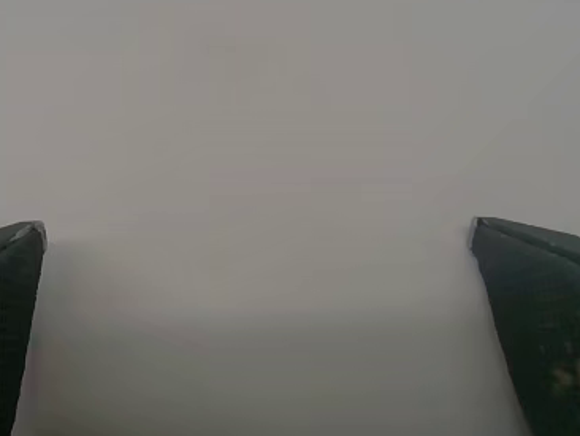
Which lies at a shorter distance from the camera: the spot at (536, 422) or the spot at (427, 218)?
spot at (536, 422)
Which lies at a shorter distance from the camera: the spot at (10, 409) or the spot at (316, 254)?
spot at (10, 409)
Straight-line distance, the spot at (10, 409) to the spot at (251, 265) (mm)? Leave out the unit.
42
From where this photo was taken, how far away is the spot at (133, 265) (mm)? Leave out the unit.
100
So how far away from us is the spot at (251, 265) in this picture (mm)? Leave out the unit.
102
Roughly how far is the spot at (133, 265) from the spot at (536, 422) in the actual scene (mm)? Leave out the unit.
61
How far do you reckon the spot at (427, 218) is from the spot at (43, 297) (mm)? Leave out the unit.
64
